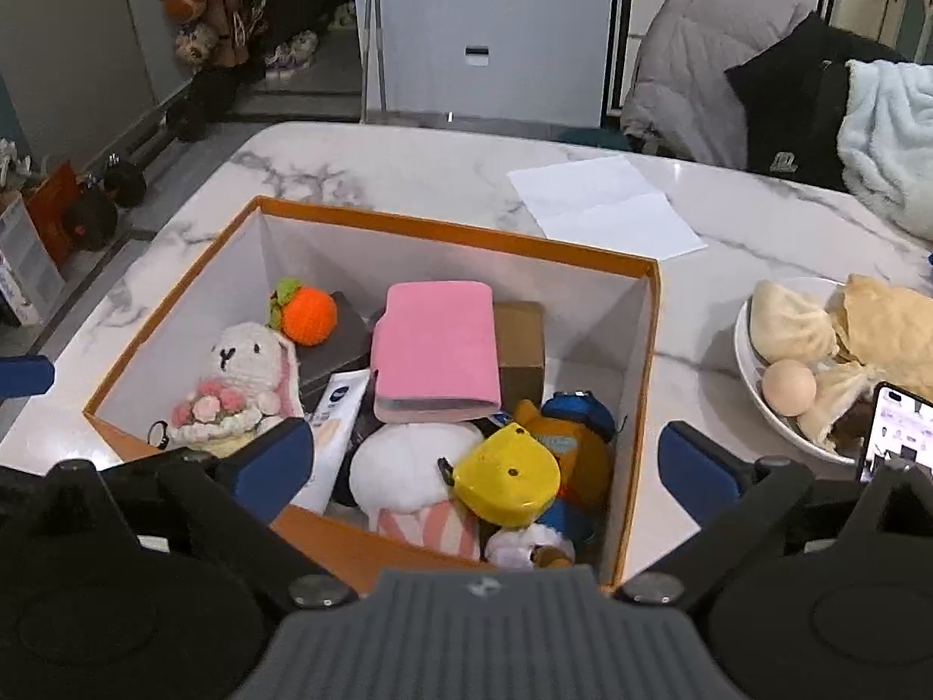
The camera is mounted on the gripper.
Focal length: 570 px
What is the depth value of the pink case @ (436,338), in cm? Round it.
I'd estimate 36 centimetres.

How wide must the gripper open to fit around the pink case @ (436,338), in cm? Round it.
Just about 8 centimetres.

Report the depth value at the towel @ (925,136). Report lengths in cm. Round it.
Maybe 53 centimetres.

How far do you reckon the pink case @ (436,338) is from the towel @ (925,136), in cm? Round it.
62 centimetres or so.

